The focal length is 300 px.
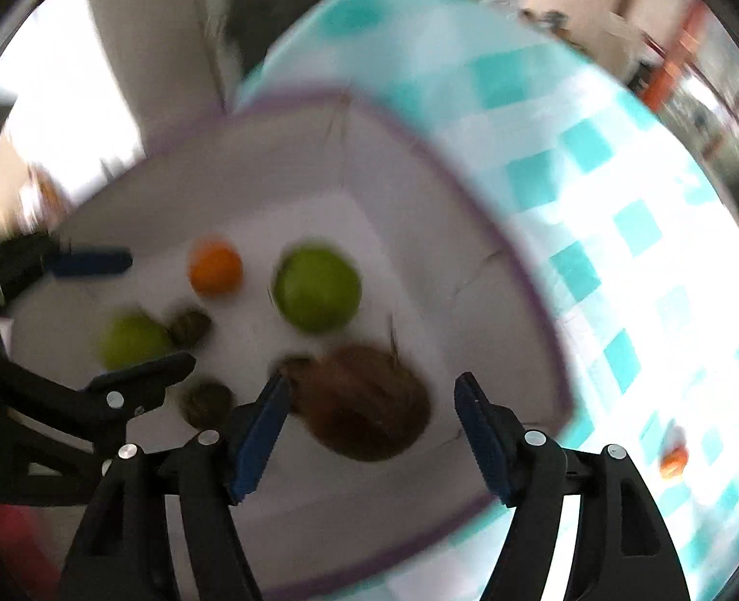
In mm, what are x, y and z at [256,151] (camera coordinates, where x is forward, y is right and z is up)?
(198, -86, 114)

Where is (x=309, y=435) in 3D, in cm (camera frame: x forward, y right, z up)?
(19.2, -4.2, -9.5)

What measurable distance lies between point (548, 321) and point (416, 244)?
10.5 centimetres

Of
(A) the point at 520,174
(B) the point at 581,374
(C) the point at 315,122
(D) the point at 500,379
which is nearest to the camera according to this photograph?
(D) the point at 500,379

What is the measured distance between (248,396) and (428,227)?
0.170 meters

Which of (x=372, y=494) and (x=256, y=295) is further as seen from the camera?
(x=256, y=295)

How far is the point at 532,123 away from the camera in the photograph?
0.226 m

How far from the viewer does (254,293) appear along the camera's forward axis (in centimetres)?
22.8

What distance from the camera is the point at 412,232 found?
193mm

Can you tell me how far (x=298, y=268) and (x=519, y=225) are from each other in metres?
0.225

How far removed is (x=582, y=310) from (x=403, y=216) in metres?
0.207

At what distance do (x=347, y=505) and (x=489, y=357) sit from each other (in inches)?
5.45

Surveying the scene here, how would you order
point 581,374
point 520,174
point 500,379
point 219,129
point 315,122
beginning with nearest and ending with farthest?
1. point 500,379
2. point 219,129
3. point 315,122
4. point 581,374
5. point 520,174

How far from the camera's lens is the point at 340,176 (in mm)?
254

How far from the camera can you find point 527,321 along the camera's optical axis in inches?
4.77

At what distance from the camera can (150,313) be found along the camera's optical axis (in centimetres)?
21.5

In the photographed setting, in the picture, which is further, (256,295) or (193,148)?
(256,295)

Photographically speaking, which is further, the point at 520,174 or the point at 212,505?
the point at 520,174

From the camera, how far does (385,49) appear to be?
173 millimetres

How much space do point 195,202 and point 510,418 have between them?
259mm

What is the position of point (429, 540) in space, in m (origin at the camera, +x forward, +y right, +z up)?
(0.081, 0.022, -0.086)

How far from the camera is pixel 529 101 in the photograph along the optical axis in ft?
0.697

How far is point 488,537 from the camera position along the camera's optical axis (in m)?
0.167
